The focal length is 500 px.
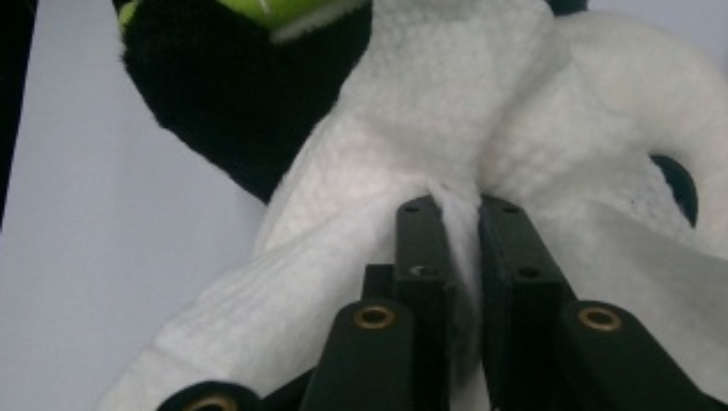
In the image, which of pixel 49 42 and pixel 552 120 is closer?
pixel 552 120

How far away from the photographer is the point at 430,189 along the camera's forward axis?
0.322 feet

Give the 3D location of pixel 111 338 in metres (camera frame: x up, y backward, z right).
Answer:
(-0.051, -0.198, -0.095)

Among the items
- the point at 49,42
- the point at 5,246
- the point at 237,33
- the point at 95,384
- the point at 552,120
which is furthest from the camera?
the point at 49,42

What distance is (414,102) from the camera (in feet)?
0.316

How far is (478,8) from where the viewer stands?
0.296ft

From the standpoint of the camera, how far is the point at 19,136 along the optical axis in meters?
0.243

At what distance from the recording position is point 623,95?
0.102 m

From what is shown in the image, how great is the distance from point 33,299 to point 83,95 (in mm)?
99

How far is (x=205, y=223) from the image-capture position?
215mm

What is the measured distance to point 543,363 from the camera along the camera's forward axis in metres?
0.070

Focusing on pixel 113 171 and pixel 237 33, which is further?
pixel 113 171

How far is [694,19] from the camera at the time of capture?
0.232 metres

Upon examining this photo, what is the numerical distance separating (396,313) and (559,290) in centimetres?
2.3

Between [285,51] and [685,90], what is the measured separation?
0.317 feet

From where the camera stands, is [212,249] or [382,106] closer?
[382,106]

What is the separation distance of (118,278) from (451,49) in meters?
0.173

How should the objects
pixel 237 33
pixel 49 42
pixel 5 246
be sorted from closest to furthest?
1. pixel 237 33
2. pixel 5 246
3. pixel 49 42

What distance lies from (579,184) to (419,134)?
33 millimetres

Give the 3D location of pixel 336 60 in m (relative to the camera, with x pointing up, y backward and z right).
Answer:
(0.038, -0.131, -0.007)

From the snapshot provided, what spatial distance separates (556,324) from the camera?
65 millimetres

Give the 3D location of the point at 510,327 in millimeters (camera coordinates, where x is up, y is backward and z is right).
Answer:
(-17, -70, 21)

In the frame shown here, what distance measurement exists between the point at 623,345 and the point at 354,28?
9.6 cm
